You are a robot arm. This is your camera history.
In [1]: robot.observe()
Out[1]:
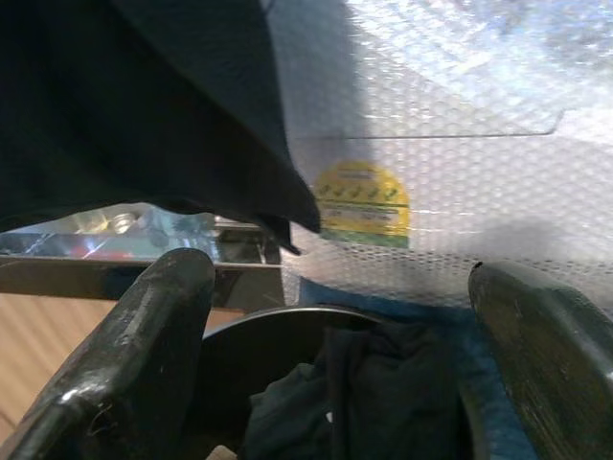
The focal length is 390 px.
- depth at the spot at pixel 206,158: 16.0 cm.
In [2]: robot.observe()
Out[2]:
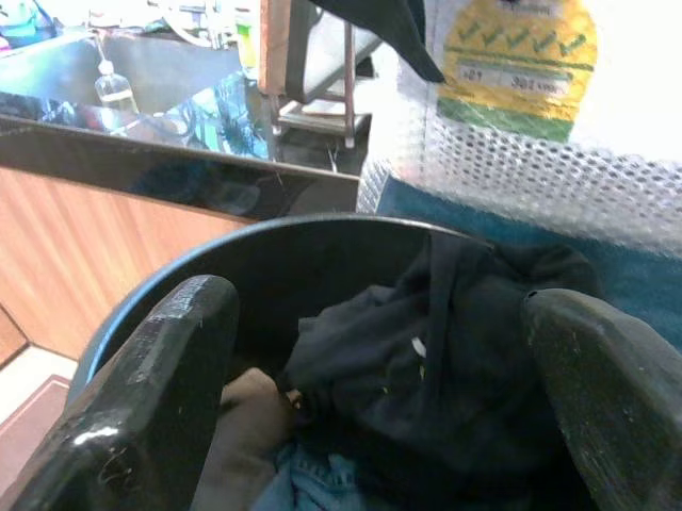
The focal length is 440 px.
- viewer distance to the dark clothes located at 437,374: 26.0 cm.
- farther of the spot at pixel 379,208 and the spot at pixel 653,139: The spot at pixel 379,208.
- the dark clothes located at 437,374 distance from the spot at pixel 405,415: 3.5 cm.
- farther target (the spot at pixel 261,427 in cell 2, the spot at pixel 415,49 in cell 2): The spot at pixel 261,427 in cell 2.
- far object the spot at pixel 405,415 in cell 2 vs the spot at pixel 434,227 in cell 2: The spot at pixel 434,227 in cell 2.
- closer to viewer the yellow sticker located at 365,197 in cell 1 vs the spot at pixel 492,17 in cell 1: The spot at pixel 492,17 in cell 1.
